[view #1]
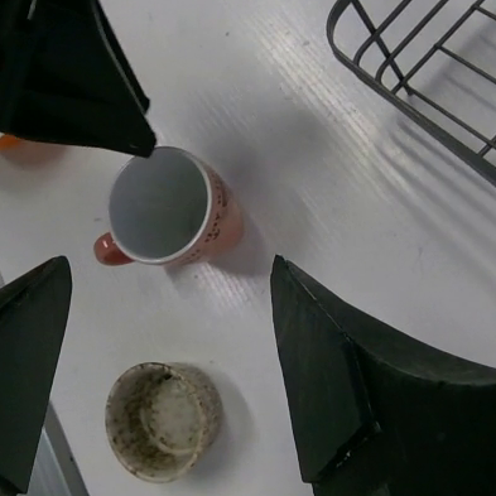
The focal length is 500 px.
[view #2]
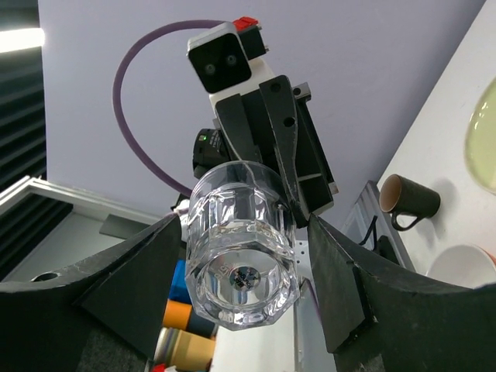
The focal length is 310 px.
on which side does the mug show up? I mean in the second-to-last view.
left
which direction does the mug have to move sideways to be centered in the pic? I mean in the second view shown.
left
